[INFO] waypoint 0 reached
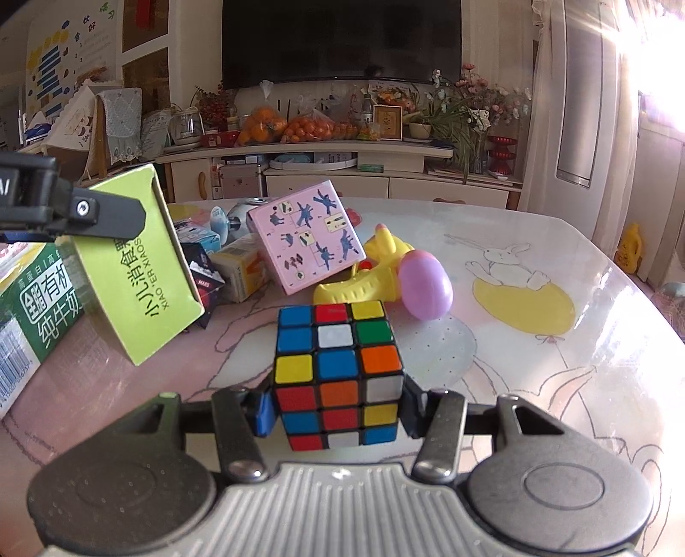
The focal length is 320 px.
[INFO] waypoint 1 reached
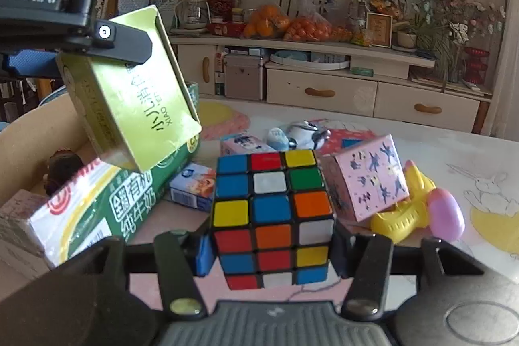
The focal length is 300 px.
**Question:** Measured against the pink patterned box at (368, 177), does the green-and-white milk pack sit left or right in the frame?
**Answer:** left

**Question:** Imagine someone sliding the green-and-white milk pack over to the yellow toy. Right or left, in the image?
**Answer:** right

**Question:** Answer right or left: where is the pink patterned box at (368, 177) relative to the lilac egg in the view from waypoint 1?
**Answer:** left

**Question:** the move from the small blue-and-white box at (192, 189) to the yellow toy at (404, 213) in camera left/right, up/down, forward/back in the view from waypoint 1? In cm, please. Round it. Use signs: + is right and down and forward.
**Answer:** [22, 2, -4]

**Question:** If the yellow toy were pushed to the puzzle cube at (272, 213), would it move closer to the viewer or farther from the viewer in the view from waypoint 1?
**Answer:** closer

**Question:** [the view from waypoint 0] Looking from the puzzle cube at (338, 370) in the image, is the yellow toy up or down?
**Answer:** up

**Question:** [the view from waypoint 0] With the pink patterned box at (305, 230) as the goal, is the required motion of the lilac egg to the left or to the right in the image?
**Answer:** left

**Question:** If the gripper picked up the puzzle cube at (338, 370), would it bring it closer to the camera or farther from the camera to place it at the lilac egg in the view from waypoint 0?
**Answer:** farther

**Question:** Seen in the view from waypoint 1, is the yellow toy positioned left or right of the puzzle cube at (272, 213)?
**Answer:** right

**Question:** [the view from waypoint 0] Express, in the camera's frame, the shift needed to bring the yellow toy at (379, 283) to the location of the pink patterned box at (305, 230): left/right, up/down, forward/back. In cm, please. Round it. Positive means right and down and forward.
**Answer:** [-5, -4, -1]

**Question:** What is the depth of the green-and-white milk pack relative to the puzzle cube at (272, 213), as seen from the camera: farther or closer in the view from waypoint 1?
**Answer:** farther

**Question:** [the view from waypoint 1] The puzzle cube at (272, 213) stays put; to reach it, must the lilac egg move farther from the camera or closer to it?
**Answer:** closer

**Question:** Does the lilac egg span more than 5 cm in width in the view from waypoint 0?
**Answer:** no

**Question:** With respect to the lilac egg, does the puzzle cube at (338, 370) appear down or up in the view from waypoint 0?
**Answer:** down

